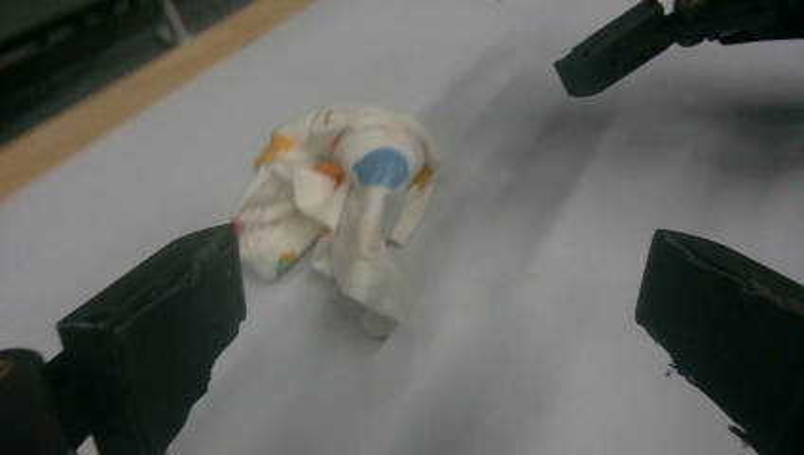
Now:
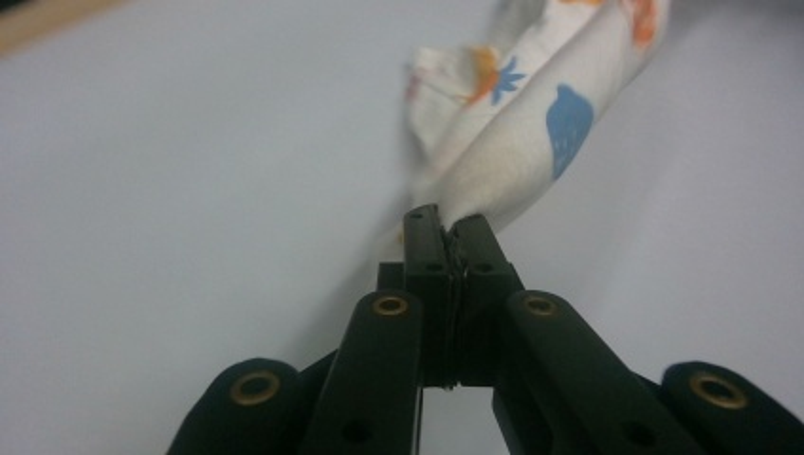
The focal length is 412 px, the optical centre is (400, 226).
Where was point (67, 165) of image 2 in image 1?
out of view
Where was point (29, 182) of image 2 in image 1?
out of view
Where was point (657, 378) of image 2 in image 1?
out of view
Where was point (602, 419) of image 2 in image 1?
on the gripper
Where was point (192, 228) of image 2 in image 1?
out of view
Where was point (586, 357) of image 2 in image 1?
on the gripper
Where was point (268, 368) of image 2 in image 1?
on the gripper
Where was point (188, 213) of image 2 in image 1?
out of view
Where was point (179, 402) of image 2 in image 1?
out of view
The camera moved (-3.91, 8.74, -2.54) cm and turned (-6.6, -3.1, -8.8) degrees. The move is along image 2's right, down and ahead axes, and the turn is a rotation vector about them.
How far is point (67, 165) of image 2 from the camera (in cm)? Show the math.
Same point in image 1: out of view, so can't triangulate
Estimated depth ≈ 22.0 cm
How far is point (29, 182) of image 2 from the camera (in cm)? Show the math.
Same point in image 1: out of view, so can't triangulate
Estimated depth ≈ 21.4 cm
